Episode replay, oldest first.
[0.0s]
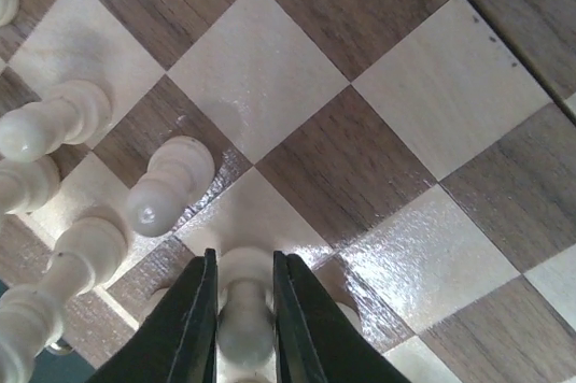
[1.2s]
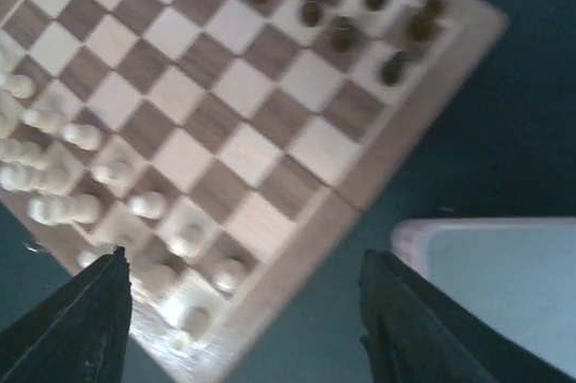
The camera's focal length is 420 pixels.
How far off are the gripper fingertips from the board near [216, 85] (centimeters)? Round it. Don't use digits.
eighteen centimetres

